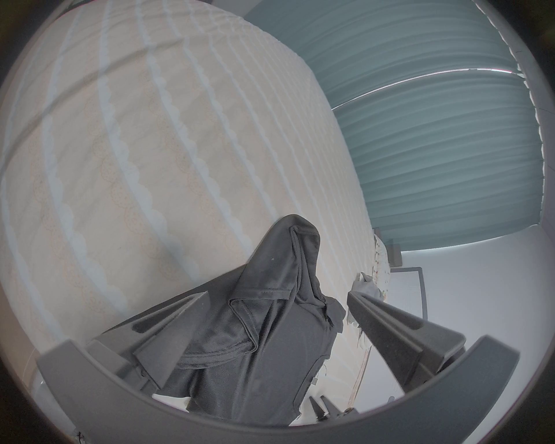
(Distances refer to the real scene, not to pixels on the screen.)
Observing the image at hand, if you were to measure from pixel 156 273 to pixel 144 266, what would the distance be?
0.044ft

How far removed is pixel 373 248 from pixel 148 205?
1.376 meters

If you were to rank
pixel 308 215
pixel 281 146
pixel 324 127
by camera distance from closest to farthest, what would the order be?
pixel 281 146
pixel 308 215
pixel 324 127

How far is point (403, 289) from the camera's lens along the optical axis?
1.052 meters

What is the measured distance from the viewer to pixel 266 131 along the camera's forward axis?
0.273 metres

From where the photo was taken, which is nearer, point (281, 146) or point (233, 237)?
point (233, 237)

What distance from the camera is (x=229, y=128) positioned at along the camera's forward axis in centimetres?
20.6

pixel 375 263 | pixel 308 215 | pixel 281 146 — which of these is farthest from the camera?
pixel 375 263

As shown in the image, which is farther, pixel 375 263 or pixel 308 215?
pixel 375 263

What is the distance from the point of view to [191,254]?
14.7 cm

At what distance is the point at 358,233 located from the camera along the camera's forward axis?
73.7 centimetres

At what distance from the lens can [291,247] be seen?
0.851 feet

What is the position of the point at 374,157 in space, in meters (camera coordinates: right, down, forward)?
(0.910, -0.598, 1.185)

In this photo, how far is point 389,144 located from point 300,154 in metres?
1.280

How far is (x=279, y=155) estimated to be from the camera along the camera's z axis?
0.294 metres

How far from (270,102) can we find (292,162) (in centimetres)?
16.4

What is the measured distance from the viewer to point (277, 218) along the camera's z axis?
0.262 meters

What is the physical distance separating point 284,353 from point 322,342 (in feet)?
0.537

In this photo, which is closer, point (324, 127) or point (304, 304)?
point (304, 304)

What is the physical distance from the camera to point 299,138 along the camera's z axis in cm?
38.0

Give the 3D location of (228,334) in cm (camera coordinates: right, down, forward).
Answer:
(-5.9, 13.7, 15.3)

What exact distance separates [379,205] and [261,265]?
5.372ft

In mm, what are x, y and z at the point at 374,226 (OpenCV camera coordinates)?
(1131, 51, 1550)
